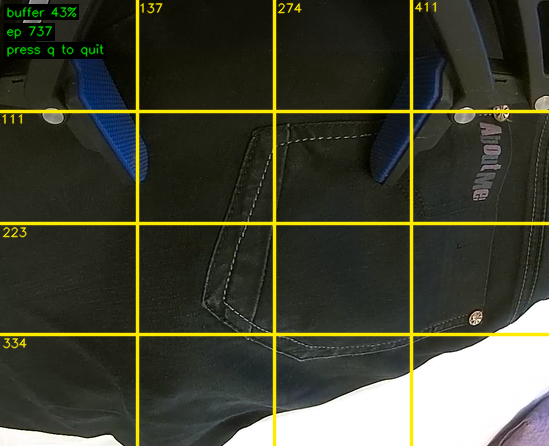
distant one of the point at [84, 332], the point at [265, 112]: point at [84, 332]
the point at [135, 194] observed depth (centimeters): 11.4
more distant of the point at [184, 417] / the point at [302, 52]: point at [184, 417]
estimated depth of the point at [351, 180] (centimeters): 12.1
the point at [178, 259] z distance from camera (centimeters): 12.2
